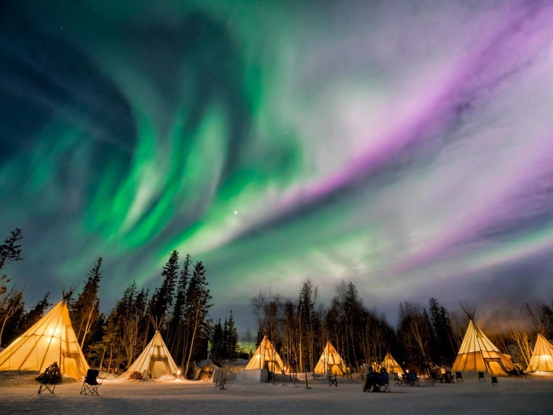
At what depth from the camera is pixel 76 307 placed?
44620mm

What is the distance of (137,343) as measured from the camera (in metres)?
40.0

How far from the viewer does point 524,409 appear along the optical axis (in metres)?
8.23

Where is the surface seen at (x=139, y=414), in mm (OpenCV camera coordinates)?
(-3648, 5566, 7055)

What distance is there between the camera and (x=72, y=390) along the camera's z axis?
40.4 feet

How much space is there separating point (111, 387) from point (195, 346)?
30369 millimetres

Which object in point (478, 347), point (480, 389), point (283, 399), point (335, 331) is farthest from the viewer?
point (335, 331)

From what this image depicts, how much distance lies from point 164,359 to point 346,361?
3027 cm

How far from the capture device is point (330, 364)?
39.6 meters

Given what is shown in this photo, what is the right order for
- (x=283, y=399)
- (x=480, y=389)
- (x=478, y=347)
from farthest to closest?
(x=478, y=347) → (x=480, y=389) → (x=283, y=399)

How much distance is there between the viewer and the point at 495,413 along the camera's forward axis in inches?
308

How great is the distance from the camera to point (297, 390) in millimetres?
17766

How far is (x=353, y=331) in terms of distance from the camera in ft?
179

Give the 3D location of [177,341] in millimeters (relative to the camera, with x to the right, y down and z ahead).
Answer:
(-16222, 22256, 43496)

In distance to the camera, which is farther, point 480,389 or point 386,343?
point 386,343

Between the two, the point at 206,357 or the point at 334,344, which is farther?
the point at 206,357

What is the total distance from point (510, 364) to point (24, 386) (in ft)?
150

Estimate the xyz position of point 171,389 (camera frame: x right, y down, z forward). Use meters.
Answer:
(-6.30, 11.02, 15.86)

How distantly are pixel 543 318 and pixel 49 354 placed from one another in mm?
73060

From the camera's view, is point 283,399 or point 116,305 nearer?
point 283,399

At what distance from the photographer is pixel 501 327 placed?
4858 centimetres

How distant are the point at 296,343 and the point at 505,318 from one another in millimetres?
37566

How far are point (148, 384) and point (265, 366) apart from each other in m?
18.2
